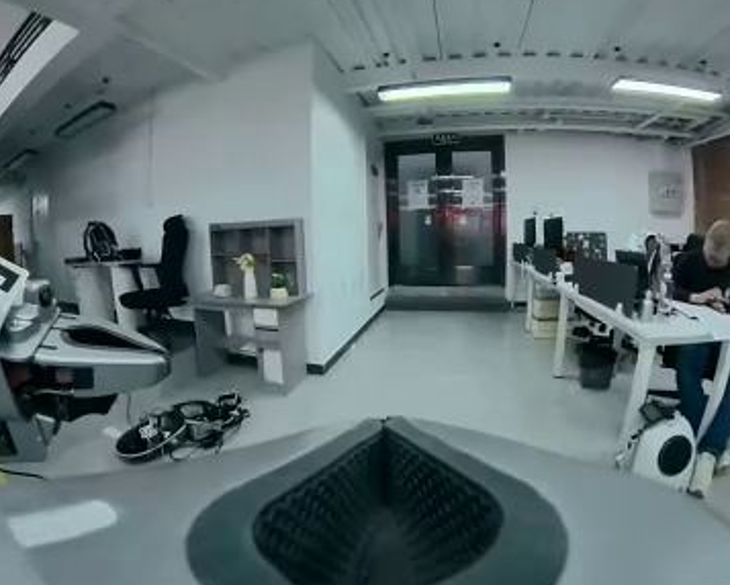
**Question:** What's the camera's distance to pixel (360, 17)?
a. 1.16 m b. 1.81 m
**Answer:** b.

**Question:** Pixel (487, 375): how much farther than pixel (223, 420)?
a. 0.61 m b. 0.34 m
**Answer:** a.

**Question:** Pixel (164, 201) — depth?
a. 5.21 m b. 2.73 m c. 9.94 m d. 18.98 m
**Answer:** b.

